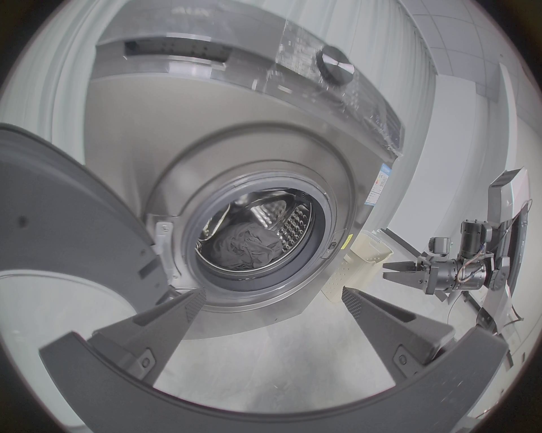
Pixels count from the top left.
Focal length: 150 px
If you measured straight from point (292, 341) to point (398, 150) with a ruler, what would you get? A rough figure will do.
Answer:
76 cm
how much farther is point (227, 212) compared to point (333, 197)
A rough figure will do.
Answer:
25 cm
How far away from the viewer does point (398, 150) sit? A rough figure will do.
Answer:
25 cm
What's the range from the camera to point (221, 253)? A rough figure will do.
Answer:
40 cm
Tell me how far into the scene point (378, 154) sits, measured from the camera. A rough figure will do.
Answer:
24 cm
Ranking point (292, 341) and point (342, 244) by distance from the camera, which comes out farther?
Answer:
Point (292, 341)
